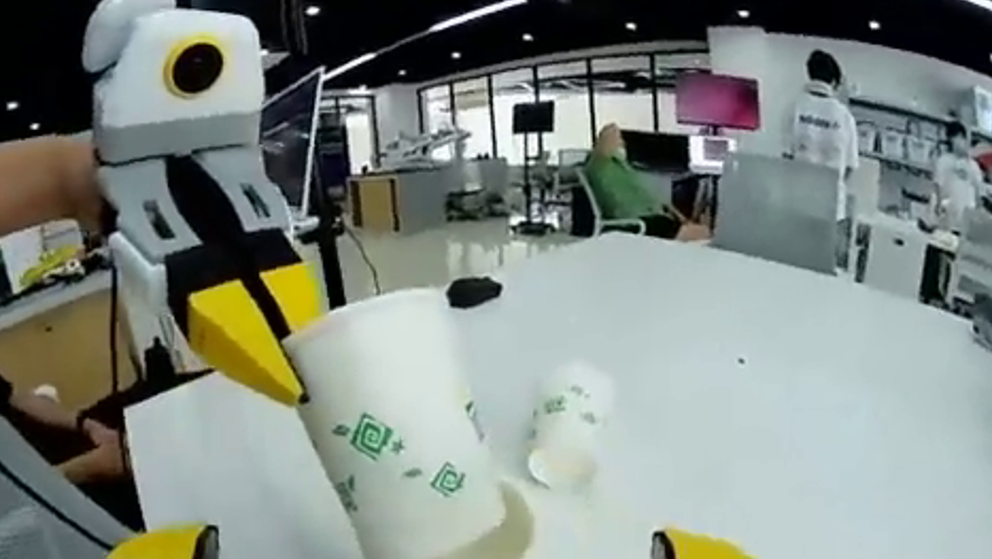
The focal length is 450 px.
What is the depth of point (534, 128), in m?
4.060
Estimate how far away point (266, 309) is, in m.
0.158
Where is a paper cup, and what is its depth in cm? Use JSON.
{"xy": [398, 443], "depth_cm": 13.6}
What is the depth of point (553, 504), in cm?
30.6
